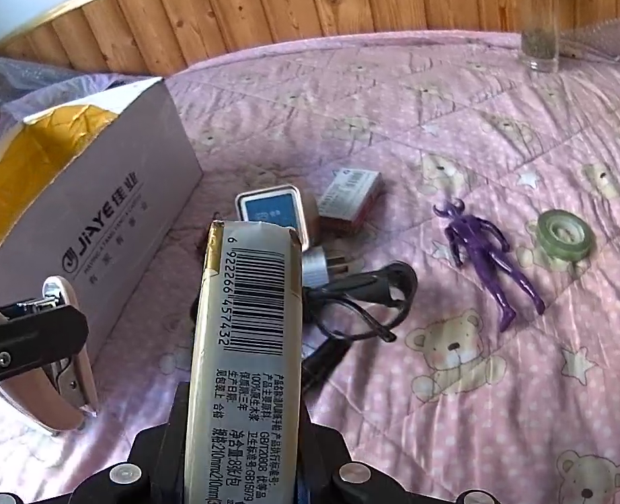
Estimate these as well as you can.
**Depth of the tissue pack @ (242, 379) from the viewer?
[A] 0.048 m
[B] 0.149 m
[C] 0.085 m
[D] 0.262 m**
C

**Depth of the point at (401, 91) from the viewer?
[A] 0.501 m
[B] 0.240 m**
A

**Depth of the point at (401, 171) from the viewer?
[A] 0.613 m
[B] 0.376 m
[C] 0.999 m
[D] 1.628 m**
B

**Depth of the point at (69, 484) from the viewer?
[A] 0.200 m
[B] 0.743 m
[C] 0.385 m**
A

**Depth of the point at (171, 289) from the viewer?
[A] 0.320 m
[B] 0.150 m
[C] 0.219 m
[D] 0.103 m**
A

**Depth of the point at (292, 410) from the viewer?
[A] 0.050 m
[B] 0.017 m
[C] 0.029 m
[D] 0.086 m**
D

